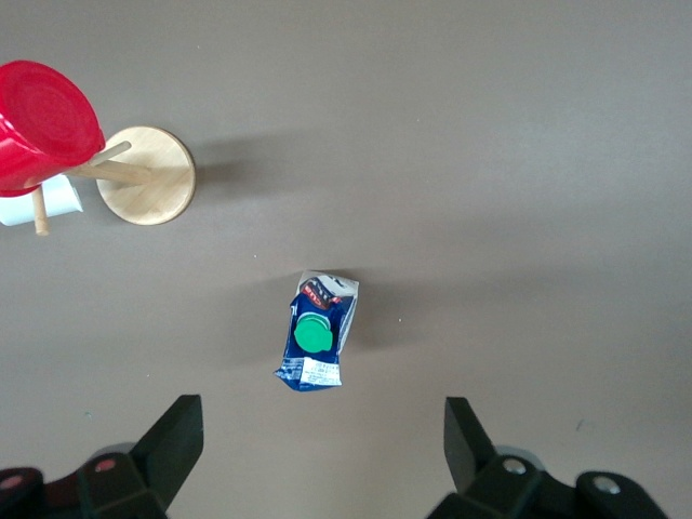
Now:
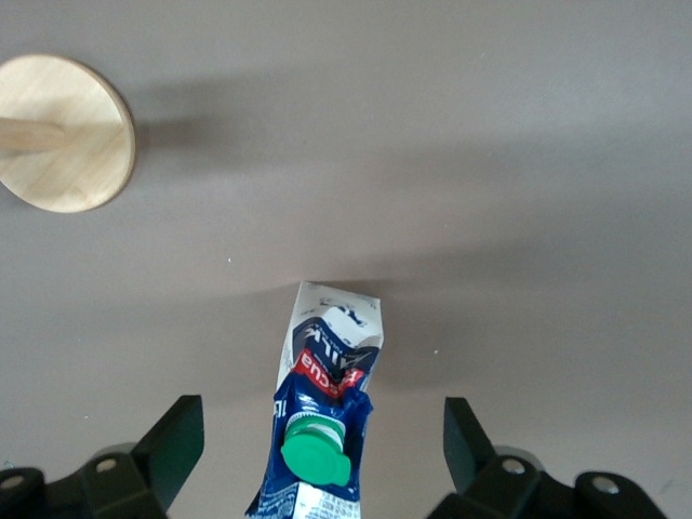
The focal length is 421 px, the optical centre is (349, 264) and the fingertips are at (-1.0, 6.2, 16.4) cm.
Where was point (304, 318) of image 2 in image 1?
[305, 279]
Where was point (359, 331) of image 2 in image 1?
[341, 289]
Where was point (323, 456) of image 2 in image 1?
[317, 333]
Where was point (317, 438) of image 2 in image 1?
[314, 322]
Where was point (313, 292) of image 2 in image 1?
[312, 272]
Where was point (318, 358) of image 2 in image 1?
[315, 292]
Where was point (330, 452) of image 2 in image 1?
[321, 329]
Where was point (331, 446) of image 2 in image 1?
[321, 326]
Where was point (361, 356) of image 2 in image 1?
[342, 300]
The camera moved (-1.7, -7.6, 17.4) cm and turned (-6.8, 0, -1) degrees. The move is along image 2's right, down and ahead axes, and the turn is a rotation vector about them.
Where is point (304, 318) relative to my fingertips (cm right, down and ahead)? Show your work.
Match in image 1: (305, 279)
Lens distortion: small
Without the rotation = (305, 279) rotated by (6.8, 0, 1) degrees = (305, 228)
Parallax in y = 228 - 318 = -90 px
Pixels from centre = 228 - 264 = -36 px
Depth = (focal length * move down - pixels from centre * move ahead) / parallax = (421 * (-7.6) - (-36) * 17.4) / (-90) = (-3199.6 - (-626.4)) / (-90) = -2573.2 / (-90) = 28.6 cm
Right of the camera = (x - centre x) * depth / focal length = (304 - 349) * 28.6 / 421 = -3.1 cm
Down from the camera = (y - centre y) * depth / focal length = (318 - 264) * 28.6 / 421 = 3.7 cm
Offset = (right, down, depth) - fingertips = (-3.1, 3.7, 28.6) - (-1.0, 6.2, 16.4) = (-2.1, -2.5, 12.2) cm
Between the fingers? no
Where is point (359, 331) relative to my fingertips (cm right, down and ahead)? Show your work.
Match in image 1: (341, 289)
Lens distortion: small
Without the rotation = (341, 289) rotated by (6.8, 0, 1) degrees = (341, 239)
Parallax in y = 239 - 331 = -92 px
Pixels from centre = 239 - 264 = -25 px
Depth = (focal length * move down - pixels from centre * move ahead) / parallax = (421 * (-7.6) - (-25) * 17.4) / (-92) = (-3199.6 - (-435)) / (-92) = -2764.6 / (-92) = 30.1 cm
Right of the camera = (x - centre x) * depth / focal length = (359 - 349) * 30.1 / 421 = 0.7 cm
Down from the camera = (y - centre y) * depth / focal length = (331 - 264) * 30.1 / 421 = 4.8 cm
Offset = (right, down, depth) - fingertips = (0.7, 4.8, 30.1) - (-1.0, 6.2, 16.4) = (1.7, -1.4, 13.7) cm
Between the fingers? no
